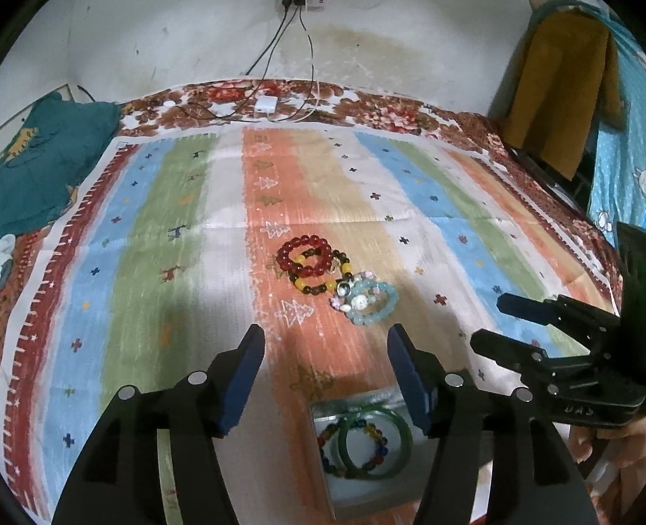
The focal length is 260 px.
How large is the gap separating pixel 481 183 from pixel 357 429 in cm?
75.4

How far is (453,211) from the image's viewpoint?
0.482m

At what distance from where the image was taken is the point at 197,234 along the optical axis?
0.327 metres

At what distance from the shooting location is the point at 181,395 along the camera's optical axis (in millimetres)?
65

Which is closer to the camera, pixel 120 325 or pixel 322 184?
pixel 120 325

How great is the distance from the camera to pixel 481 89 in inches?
36.47

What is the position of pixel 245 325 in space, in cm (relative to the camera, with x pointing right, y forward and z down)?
(-8.0, 25.1, 6.4)

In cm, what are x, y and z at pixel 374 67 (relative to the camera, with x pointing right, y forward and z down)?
(20.9, 82.6, -81.2)

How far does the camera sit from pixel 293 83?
80.2cm

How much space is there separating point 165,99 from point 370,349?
100.5 centimetres

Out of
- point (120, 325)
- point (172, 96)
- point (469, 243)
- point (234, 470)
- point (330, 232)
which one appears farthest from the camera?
point (172, 96)

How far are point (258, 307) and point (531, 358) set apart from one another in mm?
251

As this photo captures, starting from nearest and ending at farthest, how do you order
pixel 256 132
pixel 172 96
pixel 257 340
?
pixel 257 340
pixel 256 132
pixel 172 96

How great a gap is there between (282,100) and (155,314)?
2.694ft

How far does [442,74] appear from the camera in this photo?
864 mm

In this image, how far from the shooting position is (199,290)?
10.57 inches

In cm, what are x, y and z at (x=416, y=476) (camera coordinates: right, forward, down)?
(8.6, 16.3, 19.7)

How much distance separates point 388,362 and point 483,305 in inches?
7.34

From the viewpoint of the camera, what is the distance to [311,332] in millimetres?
259

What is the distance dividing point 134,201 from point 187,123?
39.4 cm

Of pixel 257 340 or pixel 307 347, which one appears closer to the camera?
pixel 257 340

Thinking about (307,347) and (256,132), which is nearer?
(307,347)

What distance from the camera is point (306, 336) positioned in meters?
0.255
